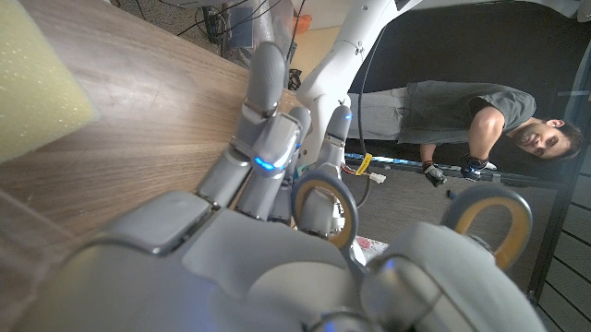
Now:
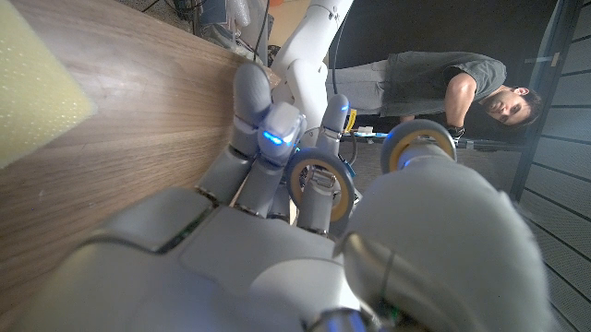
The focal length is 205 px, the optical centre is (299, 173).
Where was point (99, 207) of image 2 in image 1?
[90, 215]
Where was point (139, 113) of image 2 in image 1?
[146, 123]
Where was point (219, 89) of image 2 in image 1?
[232, 105]
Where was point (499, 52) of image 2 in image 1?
[527, 84]
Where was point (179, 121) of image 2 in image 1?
[187, 133]
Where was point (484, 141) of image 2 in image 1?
[512, 175]
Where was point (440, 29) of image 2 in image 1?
[463, 59]
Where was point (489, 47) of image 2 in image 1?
[517, 79]
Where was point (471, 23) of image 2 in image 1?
[496, 55]
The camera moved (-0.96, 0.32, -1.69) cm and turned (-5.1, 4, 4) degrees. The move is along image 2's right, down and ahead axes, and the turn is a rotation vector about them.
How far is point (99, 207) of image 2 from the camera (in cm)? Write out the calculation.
Match in image 1: (90, 215)
Lens distortion: small
Without the rotation = (90, 215) rotated by (5.1, -4, -4) degrees = (66, 215)
Disparity in x = 66 - 99 = -33 px
Pixels from centre = 66 - 299 = -233 px
Depth = (focal length * move right - pixels from centre * move ahead) / disparity = (205 * (-0.96) - (-233) * (-1.69)) / (-33) = (-196.8 - 393.77) / (-33) = -590.57 / (-33) = 17.9 cm
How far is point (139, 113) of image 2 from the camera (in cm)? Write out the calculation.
Match in image 1: (146, 123)
Lens distortion: small
Without the rotation = (146, 123) rotated by (5.1, -4, -4) degrees = (114, 112)
Disparity in x = 114 - 139 = -25 px
Pixels from centre = 114 - 299 = -185 px
Depth = (focal length * move right - pixels from centre * move ahead) / disparity = (205 * (-0.96) - (-185) * (-1.69)) / (-25) = (-196.8 - 312.65) / (-25) = -509.45 / (-25) = 20.4 cm
